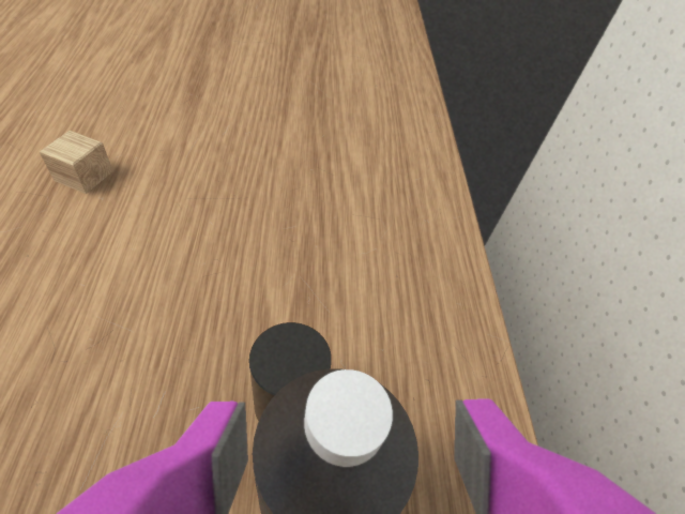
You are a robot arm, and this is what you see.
Q1. The distance from the gripper fingertips to the cube @ (77, 161) is what? Use centimeters.
A1. 34.1

Q2. From the fingertips, how would one move along the gripper's axes to arrive at the spot at pixel (227, 252)? Use centimeters. Positive means right and up and forward.
A2. [-9.9, 2.6, 23.1]

Q3. sideways offset the cylinder @ (285, 359) vs gripper
Use centimeters. Count right as positive.
A3. -3.5

Q4. sideways offset the bottle @ (335, 448) vs gripper
Use centimeters. Use signs: + is right.
A4. -0.5

Q5. Let me know the depth of the cylinder @ (285, 359). Use centimeters.
A5. 24.2

Q6. What is the current distance between the fingertips and the spot at pixel (278, 420)? Use centimeters.
A6. 4.9

Q7. For the bottle @ (335, 448), give the up-or-down offset from the gripper's boresight in the wrist image. Use centimeters. Positive means up.
A7. -0.8

Q8. Approach-axis distance from fingertips to the spot at pixel (386, 299), please. Use centimeters.
A8. 21.6

